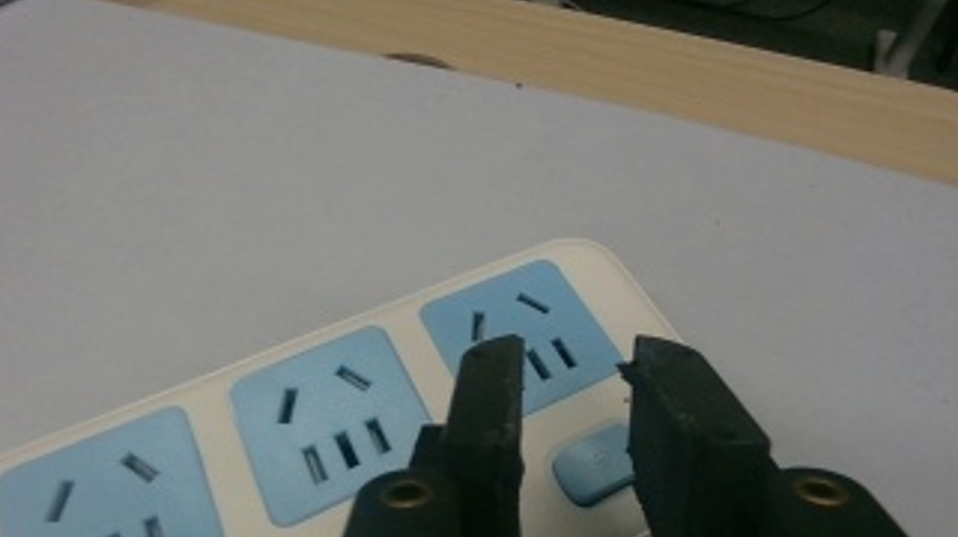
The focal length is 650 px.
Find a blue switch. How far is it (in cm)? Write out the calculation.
Position in the image: (592, 460)
Opposite edges: (584, 435), (611, 495)
Size in the image = sqrt((611 - 584)**2 + (495 - 435)**2) = 66 px
Physical size ~ 1.2 cm
Distance = focal length * physical size / size in the image = 650 * 1.2 / 66 = 11.8 cm
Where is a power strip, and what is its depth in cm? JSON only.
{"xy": [189, 490], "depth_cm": 11.7}
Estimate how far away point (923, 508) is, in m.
0.154
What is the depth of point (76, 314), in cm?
17.5
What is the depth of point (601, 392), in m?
0.133
